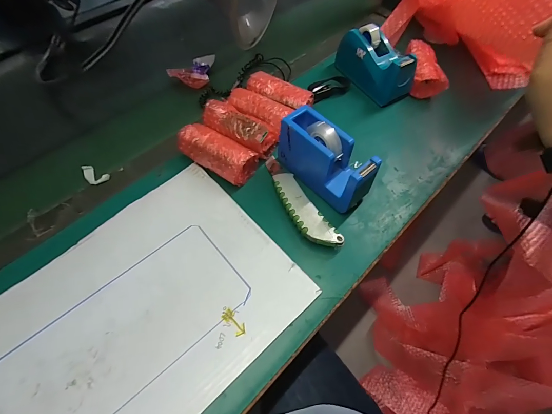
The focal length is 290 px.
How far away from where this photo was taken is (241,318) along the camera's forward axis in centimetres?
31.5

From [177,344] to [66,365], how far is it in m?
0.108

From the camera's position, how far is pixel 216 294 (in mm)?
327

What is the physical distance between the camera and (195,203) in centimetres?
37.9

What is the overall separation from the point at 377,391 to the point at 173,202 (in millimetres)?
851

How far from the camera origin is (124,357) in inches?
11.65

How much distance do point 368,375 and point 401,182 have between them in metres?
0.744

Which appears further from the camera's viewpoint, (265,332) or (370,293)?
(370,293)

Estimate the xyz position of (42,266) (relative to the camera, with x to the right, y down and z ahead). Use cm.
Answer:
(-27.4, 7.0, 34.1)

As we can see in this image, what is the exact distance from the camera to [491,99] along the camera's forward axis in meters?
0.501

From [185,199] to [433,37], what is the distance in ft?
1.884

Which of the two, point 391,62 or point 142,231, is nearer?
point 142,231

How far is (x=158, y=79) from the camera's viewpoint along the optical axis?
0.568 metres

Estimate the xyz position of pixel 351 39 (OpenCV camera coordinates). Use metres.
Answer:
(0.125, -0.279, 0.483)

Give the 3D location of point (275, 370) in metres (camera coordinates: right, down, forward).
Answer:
(0.000, 0.166, 0.295)

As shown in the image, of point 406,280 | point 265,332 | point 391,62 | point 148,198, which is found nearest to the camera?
point 265,332

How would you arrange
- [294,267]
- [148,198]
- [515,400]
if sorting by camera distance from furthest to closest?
1. [515,400]
2. [148,198]
3. [294,267]

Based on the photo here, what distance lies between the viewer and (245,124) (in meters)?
0.401

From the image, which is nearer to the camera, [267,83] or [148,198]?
[148,198]

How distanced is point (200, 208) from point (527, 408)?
3.243ft

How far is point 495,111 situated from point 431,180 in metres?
0.195

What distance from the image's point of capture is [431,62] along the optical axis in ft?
1.590

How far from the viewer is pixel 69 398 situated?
0.277 meters
